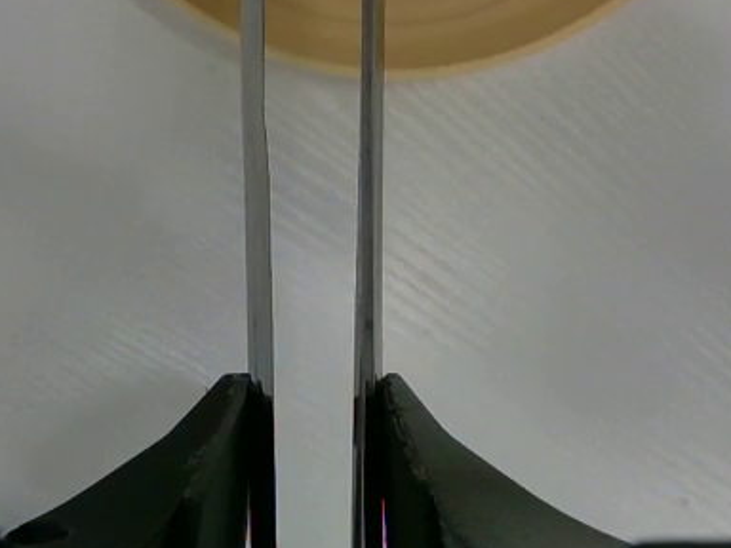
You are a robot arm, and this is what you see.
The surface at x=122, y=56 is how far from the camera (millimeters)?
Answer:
Approximately 219 millimeters
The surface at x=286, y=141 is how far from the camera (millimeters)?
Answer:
Approximately 230 millimeters
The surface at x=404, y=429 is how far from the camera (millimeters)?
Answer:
Approximately 112 millimeters
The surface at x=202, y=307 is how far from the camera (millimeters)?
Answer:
Approximately 244 millimeters
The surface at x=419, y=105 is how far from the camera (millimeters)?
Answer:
Approximately 231 millimeters
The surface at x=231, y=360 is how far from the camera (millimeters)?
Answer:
Approximately 250 millimeters
